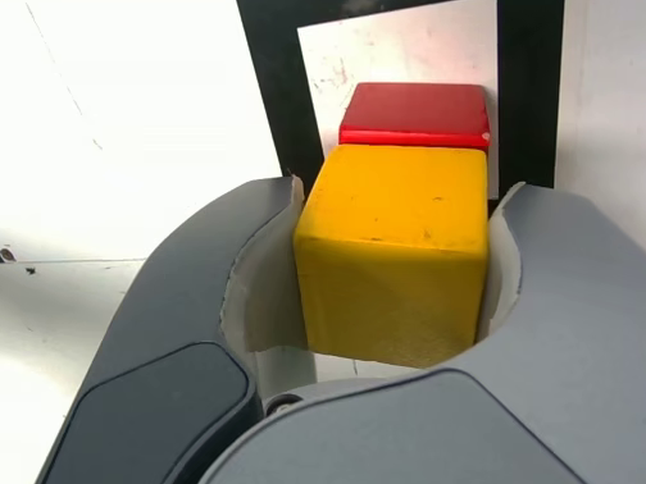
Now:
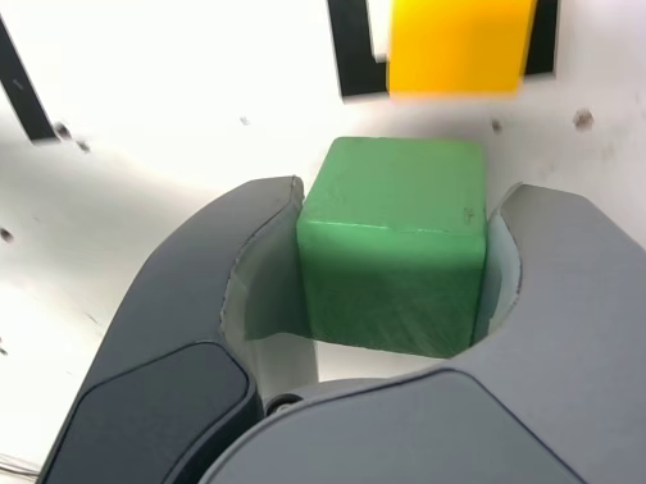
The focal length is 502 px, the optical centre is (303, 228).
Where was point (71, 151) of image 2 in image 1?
[19, 273]
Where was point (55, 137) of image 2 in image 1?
[0, 259]
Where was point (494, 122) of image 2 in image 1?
hidden
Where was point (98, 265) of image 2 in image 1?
[61, 371]
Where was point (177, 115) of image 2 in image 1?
[121, 249]
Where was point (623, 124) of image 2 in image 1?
hidden
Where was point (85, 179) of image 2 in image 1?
[37, 298]
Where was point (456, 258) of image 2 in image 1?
moved
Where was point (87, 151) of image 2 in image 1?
[35, 274]
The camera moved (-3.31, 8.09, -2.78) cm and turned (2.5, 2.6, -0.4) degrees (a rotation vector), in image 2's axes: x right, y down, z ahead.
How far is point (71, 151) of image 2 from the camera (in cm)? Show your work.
In image 1: (19, 273)
Lens distortion: small
With the camera's turn undone = (19, 273) rotated by (-2.5, -2.6, 0.4) degrees = (-14, 295)
Shift in y = 295 - 151 = 144 px
Pixels from centre = 295 - 228 = 67 px
Depth = (focal length · move down - pixels from centre · move ahead) / shift = (502 · 8.09 - 67 · (-2.78)) / 144 = (4061.18 - (-186.26)) / 144 = 4247.44 / 144 = 29.5 cm
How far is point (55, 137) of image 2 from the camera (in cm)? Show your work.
In image 1: (0, 259)
Lens distortion: small
With the camera's turn undone = (0, 259) rotated by (-2.5, -2.6, 0.4) degrees = (-33, 280)
Shift in y = 280 - 137 = 143 px
Pixels from centre = 280 - 228 = 52 px
Depth = (focal length · move down - pixels from centre · move ahead) / shift = (502 · 8.09 - 52 · (-2.78)) / 143 = (4061.18 - (-144.56)) / 143 = 4205.74 / 143 = 29.4 cm
